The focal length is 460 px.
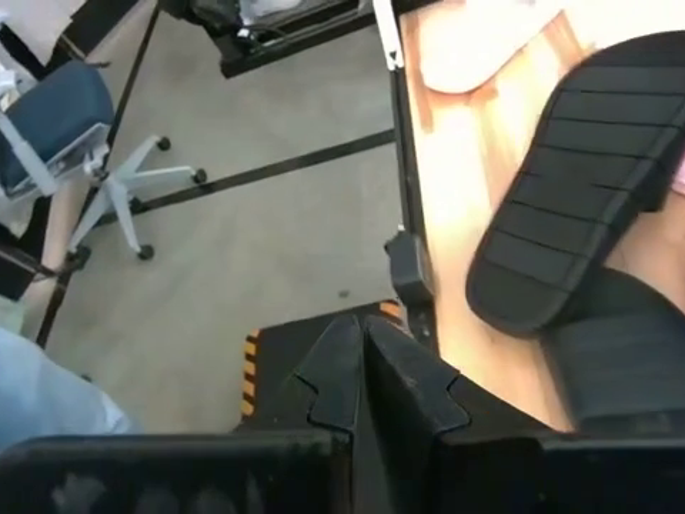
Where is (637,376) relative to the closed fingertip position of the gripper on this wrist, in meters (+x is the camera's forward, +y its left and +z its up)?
(0.169, -0.167, -0.052)

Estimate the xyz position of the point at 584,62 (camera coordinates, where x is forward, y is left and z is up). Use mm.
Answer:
(378, -195, 157)

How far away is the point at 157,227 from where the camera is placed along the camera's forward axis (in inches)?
74.93

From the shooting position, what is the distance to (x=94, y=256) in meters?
1.95

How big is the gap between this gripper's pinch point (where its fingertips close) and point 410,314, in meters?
0.31

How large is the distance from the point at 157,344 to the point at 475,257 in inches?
56.82

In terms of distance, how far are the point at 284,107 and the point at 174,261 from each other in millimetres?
814

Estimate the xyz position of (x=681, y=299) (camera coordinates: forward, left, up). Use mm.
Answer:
(344, -247, -31)

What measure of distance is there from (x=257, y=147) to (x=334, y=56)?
56.6 centimetres

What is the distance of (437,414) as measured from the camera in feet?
0.21

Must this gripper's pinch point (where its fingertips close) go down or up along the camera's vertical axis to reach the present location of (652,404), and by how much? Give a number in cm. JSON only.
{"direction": "down", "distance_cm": 6.5}

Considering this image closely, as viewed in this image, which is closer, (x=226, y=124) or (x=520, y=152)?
(x=520, y=152)

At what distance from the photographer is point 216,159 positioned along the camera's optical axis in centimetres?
199.8

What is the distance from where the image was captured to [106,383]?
61.97 inches

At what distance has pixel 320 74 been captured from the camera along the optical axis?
2053 mm

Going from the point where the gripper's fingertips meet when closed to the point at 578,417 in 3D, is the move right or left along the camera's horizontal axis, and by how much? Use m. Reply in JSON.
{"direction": "right", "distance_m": 0.131}

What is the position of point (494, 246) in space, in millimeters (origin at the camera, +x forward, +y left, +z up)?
(364, -117, 8)

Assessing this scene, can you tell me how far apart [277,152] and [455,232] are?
5.036 ft

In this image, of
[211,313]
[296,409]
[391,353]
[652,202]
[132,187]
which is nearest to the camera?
[296,409]

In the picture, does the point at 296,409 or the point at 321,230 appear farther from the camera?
the point at 321,230

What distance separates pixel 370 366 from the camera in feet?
0.31

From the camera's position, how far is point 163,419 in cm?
141.5

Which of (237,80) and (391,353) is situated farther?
(237,80)

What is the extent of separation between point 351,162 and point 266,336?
706 millimetres

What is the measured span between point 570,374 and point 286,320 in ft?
3.92

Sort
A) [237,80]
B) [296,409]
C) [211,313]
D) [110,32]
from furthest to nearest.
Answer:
[110,32]
[237,80]
[211,313]
[296,409]

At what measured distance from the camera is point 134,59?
284.3 cm
